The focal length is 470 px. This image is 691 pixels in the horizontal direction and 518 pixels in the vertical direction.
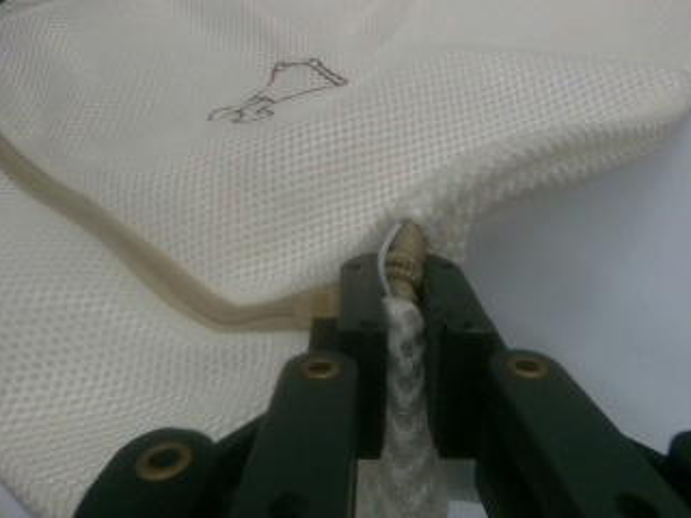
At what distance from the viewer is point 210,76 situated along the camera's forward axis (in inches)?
10.59

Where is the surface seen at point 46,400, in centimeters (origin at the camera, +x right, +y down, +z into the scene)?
(-9.5, 4.5, 14.9)

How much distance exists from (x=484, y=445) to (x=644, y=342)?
6.69 inches

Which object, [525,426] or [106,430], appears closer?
[525,426]

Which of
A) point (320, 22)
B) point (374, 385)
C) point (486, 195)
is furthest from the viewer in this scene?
point (320, 22)

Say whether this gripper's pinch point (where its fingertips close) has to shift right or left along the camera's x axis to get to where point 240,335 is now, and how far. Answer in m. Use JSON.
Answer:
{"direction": "left", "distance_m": 0.048}

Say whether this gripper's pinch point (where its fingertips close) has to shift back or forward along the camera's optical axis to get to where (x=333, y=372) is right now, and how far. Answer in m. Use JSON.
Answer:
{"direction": "back", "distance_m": 0.042}

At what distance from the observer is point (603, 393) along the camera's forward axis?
19.1 centimetres

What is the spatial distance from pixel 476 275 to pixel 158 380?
0.462 feet

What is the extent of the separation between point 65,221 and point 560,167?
0.202 metres

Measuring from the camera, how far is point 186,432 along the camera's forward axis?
0.198 feet

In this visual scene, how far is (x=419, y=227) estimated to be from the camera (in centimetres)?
11.7

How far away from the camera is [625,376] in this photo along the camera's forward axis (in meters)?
0.195

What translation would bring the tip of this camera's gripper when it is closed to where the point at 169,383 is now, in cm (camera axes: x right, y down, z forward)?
(-6.9, 3.5, 4.4)

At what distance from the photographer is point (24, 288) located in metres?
0.174

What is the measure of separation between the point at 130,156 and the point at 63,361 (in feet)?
0.343

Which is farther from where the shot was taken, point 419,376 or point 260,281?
point 260,281

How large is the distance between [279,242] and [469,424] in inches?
4.90

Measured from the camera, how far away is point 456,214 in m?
0.127

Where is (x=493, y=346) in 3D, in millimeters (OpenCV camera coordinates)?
(24, 14, 76)

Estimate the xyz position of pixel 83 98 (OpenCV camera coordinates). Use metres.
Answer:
(-0.141, -0.087, 0.253)

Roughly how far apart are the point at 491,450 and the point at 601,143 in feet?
0.454

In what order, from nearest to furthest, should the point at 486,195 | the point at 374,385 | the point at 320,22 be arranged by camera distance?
the point at 374,385 → the point at 486,195 → the point at 320,22

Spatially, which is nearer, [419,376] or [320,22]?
[419,376]

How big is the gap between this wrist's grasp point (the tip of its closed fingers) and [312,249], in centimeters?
7.3

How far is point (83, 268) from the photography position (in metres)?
0.184

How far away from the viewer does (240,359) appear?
16.1cm
